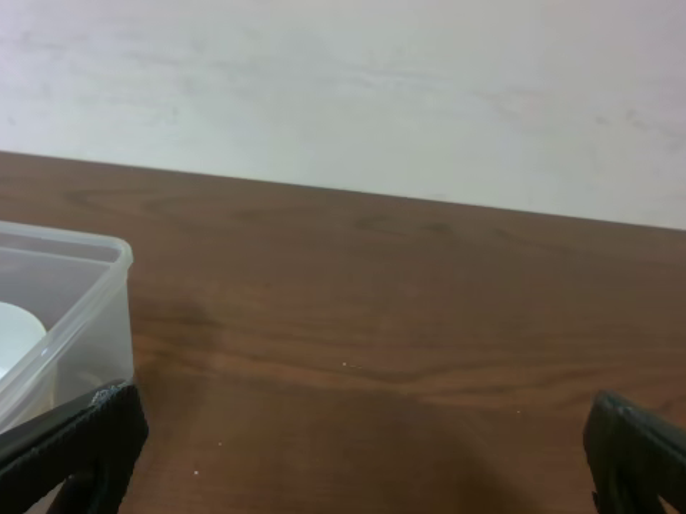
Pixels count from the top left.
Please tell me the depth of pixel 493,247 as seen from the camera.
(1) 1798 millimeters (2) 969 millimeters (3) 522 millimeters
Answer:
3
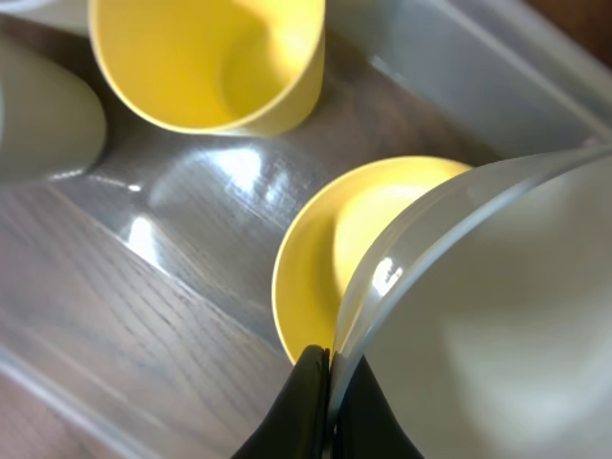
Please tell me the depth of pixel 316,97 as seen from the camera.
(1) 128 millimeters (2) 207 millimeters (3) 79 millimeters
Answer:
2
